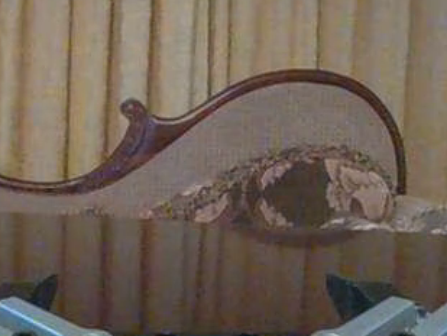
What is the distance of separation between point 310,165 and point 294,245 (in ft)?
3.179

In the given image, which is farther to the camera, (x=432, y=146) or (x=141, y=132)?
(x=432, y=146)

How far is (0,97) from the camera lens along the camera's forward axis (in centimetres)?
212.0

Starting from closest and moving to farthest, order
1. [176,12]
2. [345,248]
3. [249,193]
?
[345,248] → [249,193] → [176,12]

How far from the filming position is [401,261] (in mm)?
439

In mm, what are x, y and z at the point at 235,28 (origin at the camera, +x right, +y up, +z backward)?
(42, 540, -2190)

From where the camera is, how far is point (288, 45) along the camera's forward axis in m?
2.214

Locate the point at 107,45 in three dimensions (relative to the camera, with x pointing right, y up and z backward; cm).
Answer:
(-44.5, 47.1, -213.4)

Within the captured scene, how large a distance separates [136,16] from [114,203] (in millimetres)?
843

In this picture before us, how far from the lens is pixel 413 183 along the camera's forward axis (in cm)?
223.3

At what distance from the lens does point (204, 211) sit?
4.642ft

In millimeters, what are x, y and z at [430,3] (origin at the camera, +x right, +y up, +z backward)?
(783, 628, -2222)

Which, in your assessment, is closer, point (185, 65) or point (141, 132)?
point (141, 132)

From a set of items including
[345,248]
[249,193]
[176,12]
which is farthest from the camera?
[176,12]

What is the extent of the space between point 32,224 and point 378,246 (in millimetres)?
290

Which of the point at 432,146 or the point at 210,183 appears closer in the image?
the point at 210,183

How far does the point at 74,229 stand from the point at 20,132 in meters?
1.830

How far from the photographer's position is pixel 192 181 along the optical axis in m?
1.587

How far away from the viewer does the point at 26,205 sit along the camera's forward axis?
156.8cm

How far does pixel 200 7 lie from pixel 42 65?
646mm

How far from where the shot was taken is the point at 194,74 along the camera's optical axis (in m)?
2.142

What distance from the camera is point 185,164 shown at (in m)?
1.630

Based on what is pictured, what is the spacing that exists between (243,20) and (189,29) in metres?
0.231
